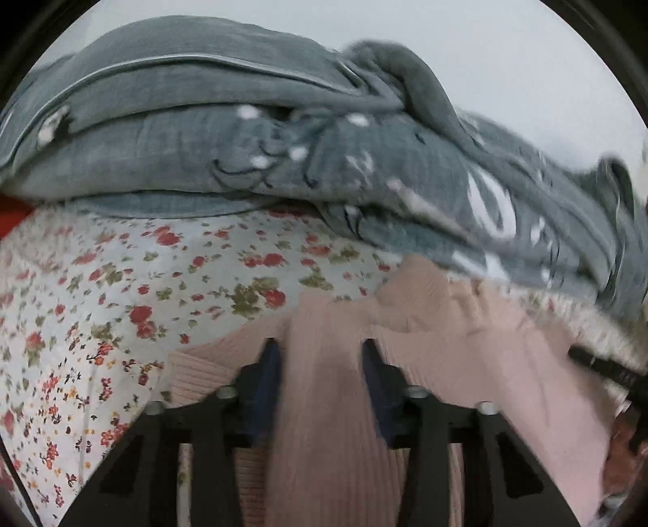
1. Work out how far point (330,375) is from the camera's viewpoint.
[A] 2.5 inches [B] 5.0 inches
B
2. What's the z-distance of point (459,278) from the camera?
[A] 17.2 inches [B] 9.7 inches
B
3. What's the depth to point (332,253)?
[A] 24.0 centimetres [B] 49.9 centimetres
A
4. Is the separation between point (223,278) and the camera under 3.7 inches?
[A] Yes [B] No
B
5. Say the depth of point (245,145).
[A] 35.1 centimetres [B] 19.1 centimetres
B
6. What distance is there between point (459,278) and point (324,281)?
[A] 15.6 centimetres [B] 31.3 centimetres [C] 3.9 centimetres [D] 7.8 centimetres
A
